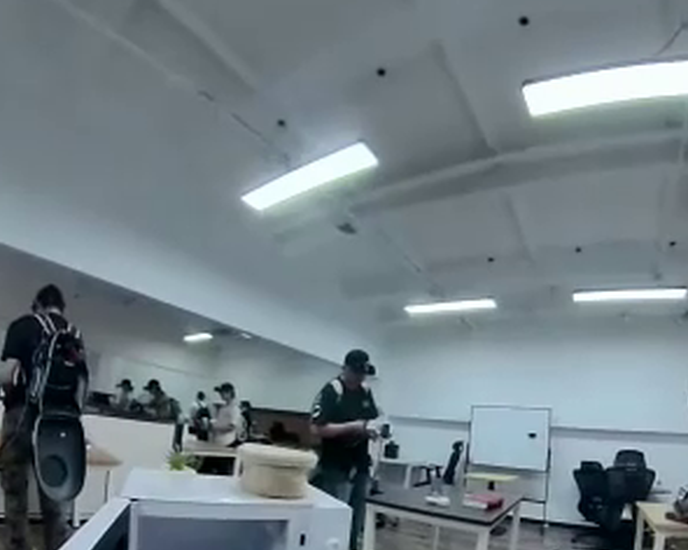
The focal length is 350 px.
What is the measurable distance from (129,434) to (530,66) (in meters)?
4.461

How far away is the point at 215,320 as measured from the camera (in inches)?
156.64

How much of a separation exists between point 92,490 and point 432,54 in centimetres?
456.2

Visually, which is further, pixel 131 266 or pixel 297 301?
pixel 297 301

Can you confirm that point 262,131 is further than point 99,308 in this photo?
No

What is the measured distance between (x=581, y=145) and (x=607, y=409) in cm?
360.9

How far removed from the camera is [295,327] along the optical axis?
4.898 metres

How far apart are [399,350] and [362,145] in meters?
4.530

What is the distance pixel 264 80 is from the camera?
3025 mm

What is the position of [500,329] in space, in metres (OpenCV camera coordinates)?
(2.494, 0.800, 5.268)

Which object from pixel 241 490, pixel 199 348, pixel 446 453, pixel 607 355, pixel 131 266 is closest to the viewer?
pixel 241 490

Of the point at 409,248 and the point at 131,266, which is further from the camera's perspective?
the point at 409,248

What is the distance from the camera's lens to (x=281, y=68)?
9.540 ft

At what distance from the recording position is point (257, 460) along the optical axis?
25.48 inches

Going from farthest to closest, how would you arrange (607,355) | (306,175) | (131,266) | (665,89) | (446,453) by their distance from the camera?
(446,453), (607,355), (131,266), (306,175), (665,89)

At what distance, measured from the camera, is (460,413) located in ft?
16.473

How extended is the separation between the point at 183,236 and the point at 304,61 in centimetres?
211.7

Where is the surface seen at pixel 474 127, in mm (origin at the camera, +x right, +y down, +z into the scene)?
(1059, -1317, 2944)

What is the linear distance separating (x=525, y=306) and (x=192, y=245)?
14.723 feet

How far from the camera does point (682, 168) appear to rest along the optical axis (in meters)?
2.129

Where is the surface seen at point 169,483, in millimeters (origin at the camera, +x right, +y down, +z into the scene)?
(-332, 349, 542)

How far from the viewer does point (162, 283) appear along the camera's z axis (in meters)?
3.574

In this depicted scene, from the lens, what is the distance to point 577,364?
4.307 m
